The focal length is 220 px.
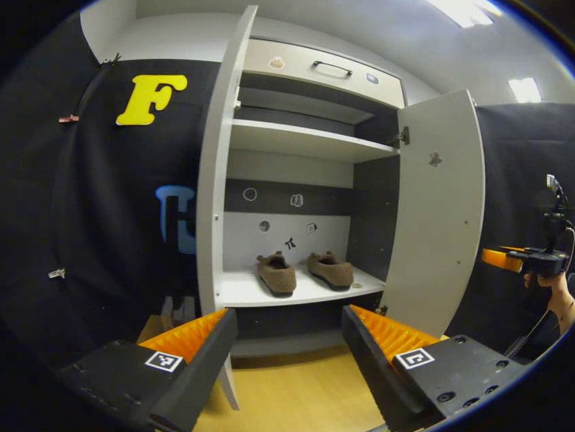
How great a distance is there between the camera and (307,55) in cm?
44.7

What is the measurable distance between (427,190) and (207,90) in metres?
1.06

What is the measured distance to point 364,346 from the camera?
0.297ft

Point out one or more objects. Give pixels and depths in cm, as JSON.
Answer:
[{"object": "top drawer", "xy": [322, 70], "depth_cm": 46.1}]

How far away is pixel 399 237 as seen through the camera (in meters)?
0.55

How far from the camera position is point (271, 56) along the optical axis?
0.43 m

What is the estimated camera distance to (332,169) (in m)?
0.79

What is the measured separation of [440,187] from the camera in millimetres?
413

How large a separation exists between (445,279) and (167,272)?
42.59 inches

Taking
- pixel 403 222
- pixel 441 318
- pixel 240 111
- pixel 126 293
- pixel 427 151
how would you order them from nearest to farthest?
pixel 441 318, pixel 427 151, pixel 403 222, pixel 240 111, pixel 126 293

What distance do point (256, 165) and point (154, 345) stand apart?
2.202 ft

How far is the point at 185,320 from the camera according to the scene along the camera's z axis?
55.6 cm

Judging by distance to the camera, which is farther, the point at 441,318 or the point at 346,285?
the point at 346,285

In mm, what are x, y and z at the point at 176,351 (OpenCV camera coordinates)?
(-56, 79, 78)

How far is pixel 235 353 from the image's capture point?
0.47 m

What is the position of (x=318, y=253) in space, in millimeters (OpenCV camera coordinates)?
(117, 160, 800)

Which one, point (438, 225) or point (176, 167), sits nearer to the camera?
point (438, 225)

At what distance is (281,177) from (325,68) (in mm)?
429
